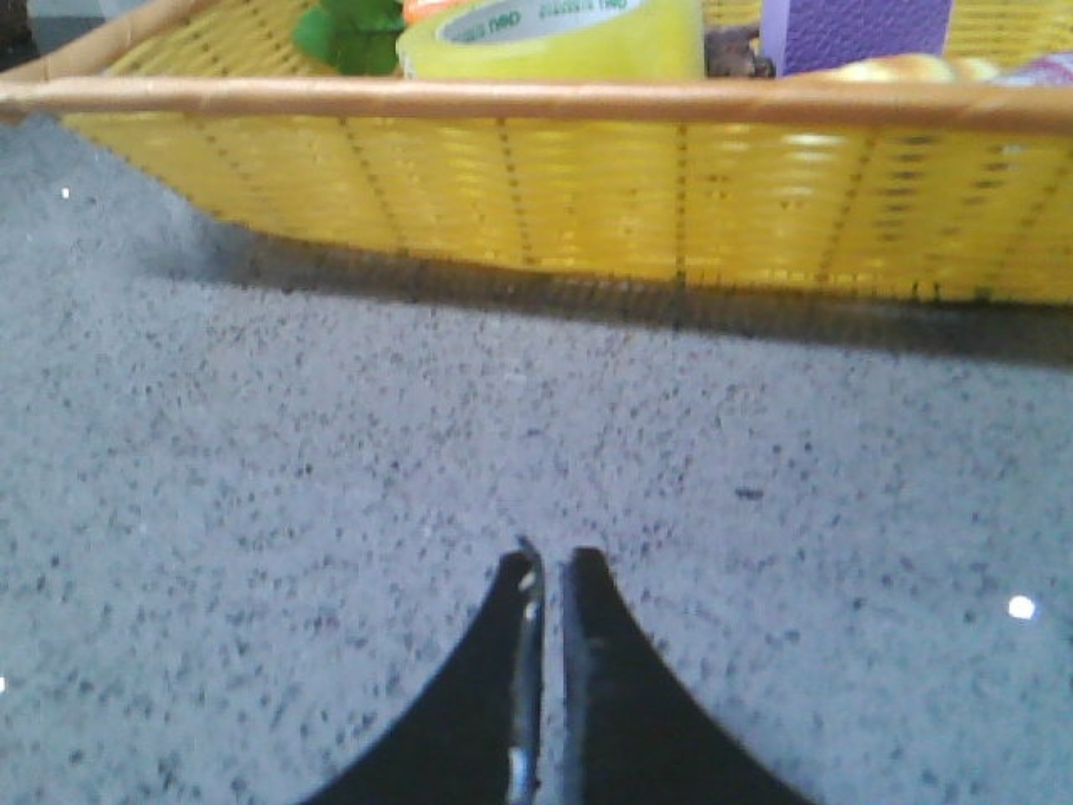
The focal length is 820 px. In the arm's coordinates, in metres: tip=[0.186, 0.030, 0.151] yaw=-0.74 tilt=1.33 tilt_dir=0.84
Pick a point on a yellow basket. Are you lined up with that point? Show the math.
Yellow basket: at (899, 192)
Going straight down, the gripper lands at: (564, 774)
Offset right in the picture ≈ 0.090 m
Offset up in the picture ≈ 0.112 m
Picture right, in the arm's axes = (cos(yaw), sin(yaw)) = (cos(-0.74), sin(-0.74)) = (0.738, -0.674)
Picture up, in the arm's axes = (-sin(yaw), cos(yaw)) = (0.674, 0.738)
Move = offset right · picture right + offset up · picture up = 0.090 · (0.738, -0.674) + 0.112 · (0.674, 0.738) = (0.142, 0.022) m
Target = tip + move = (0.186, 0.030) + (0.142, 0.022) = (0.328, 0.052) m
Length of the move = √(0.142² + 0.022²) = 0.144 m
Lined up (within 0.02 m)? 0.144 ≥ 0.02, so no
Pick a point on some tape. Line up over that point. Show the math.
Tape: at (597, 41)
Going straight down, the gripper lands at: (564, 774)
Offset right in the picture ≈ 0.024 m
Offset up in the picture ≈ 0.205 m
Picture right, in the arm's axes = (cos(yaw), sin(yaw)) = (cos(-0.74), sin(-0.74)) = (0.738, -0.674)
Picture up, in the arm's axes = (-sin(yaw), cos(yaw)) = (0.674, 0.738)
Move = offset right · picture right + offset up · picture up = 0.024 · (0.738, -0.674) + 0.205 · (0.674, 0.738) = (0.156, 0.135) m
Target = tip + move = (0.186, 0.030) + (0.156, 0.135) = (0.342, 0.165) m
Length of the move = √(0.156² + 0.135²) = 0.206 m
Lined up already (within 0.02 m)? 0.206 ≥ 0.02, so no
